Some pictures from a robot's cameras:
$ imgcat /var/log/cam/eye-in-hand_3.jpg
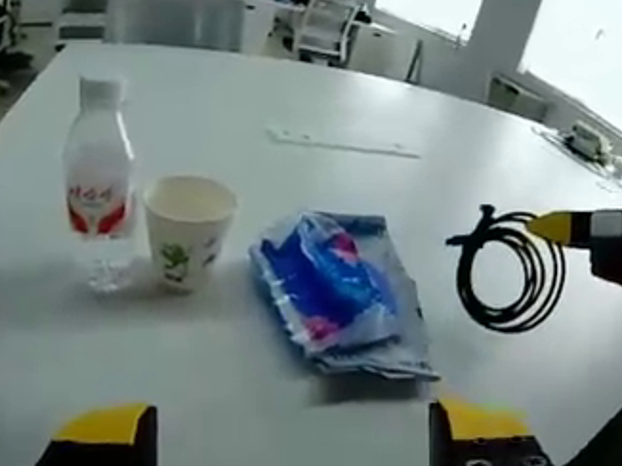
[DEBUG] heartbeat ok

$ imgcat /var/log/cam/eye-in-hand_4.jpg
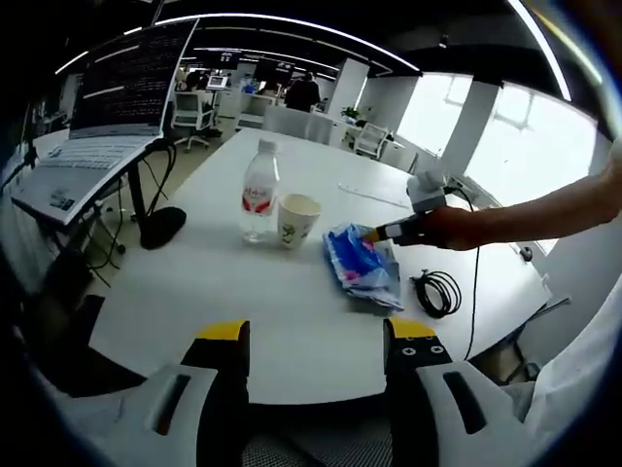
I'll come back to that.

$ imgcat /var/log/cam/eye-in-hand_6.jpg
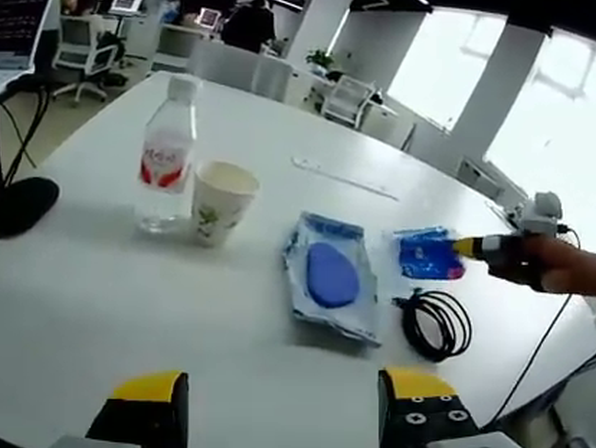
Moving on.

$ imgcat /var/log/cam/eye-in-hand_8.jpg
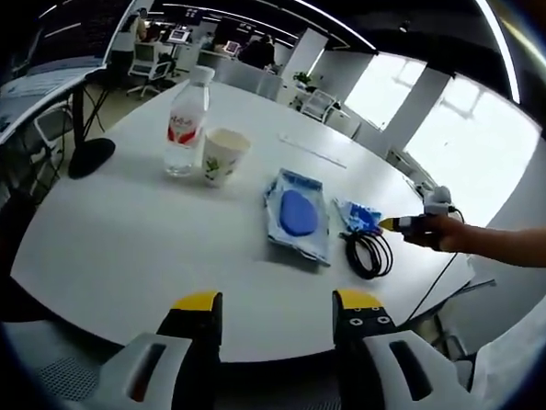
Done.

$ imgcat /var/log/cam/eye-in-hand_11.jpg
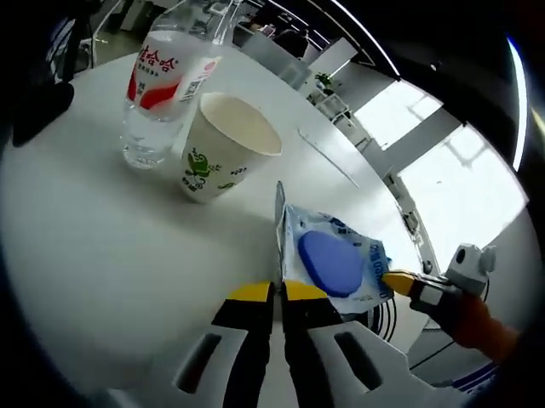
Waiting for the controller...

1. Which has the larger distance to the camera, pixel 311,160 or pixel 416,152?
pixel 416,152
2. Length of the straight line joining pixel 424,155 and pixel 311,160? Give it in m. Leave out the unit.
3.058
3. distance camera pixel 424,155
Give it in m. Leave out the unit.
2.192
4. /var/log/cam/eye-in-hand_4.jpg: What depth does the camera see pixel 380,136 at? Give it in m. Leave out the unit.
3.268
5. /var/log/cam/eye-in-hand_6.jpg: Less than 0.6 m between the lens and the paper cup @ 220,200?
Yes.
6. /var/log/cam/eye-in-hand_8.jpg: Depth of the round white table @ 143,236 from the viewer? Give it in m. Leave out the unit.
0.196
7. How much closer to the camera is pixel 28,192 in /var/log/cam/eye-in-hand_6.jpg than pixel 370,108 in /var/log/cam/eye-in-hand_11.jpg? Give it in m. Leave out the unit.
3.370
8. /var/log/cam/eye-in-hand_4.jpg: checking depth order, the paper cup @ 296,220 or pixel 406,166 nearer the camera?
paper cup @ 296,220
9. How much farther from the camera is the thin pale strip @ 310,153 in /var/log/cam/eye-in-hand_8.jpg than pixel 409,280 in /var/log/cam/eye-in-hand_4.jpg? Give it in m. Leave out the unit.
0.240
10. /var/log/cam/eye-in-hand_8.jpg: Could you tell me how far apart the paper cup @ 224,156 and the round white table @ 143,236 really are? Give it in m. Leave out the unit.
0.156
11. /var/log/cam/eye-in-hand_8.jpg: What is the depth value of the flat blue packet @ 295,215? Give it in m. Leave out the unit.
0.335
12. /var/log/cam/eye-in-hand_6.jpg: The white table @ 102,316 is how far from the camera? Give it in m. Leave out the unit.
0.214
